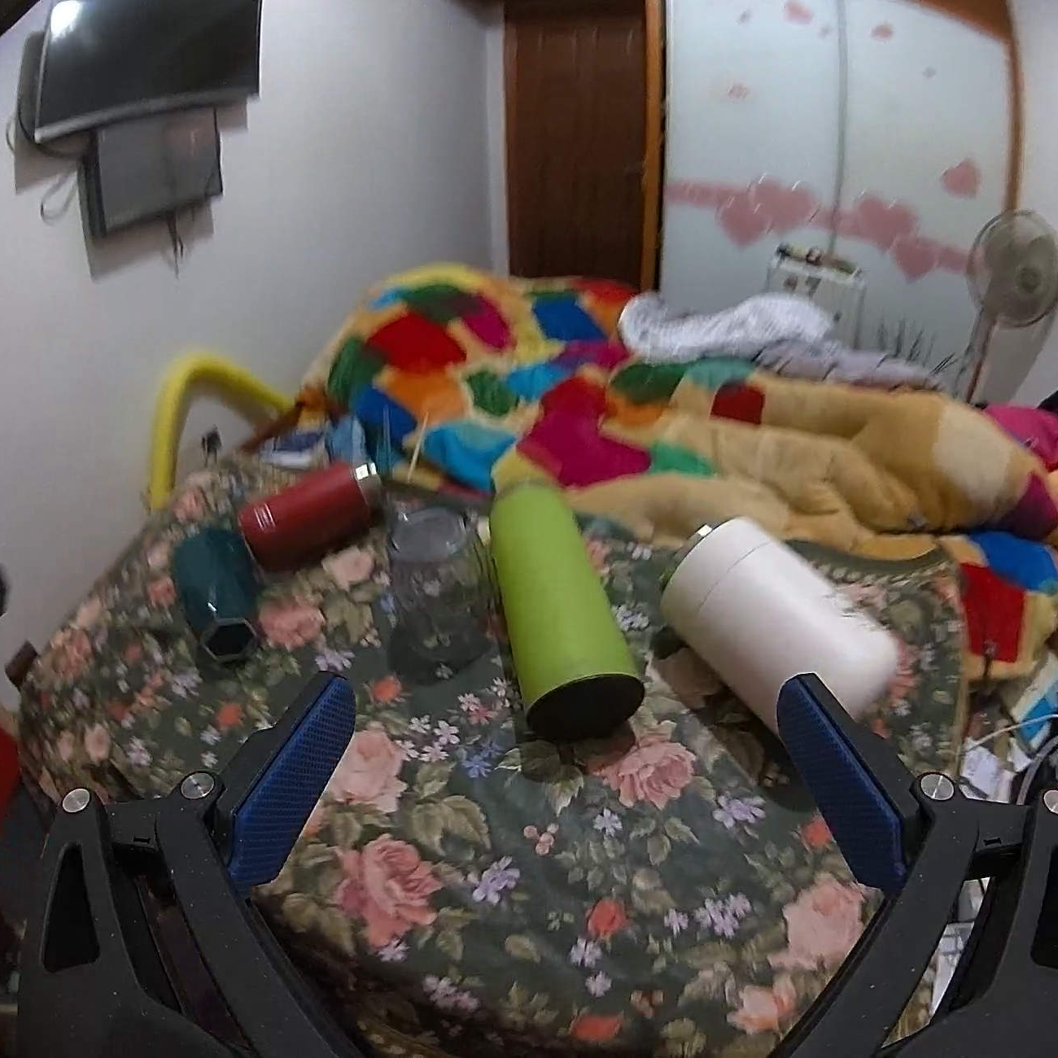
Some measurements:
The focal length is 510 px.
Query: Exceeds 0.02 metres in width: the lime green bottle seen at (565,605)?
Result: yes
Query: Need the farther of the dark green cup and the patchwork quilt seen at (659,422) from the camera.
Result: patchwork quilt
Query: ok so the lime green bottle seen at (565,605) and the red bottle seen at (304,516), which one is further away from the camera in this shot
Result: red bottle
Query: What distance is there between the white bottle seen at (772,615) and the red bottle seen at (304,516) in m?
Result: 0.354
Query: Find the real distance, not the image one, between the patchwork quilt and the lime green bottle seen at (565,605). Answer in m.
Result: 0.498
